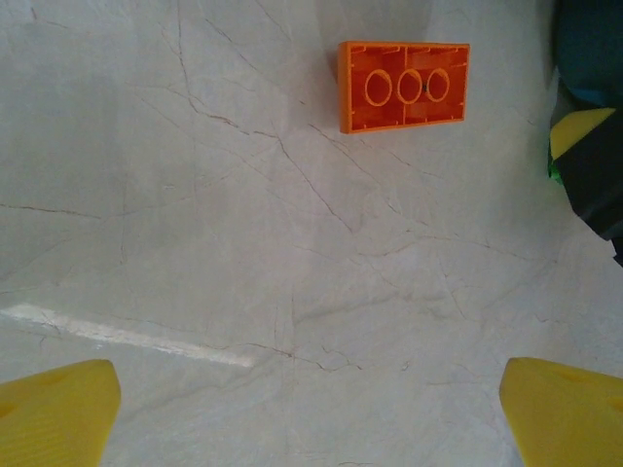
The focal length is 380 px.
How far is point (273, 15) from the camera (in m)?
0.138
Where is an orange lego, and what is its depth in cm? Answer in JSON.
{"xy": [396, 85], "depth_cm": 14.8}
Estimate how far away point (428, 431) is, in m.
0.272
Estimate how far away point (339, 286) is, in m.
0.190
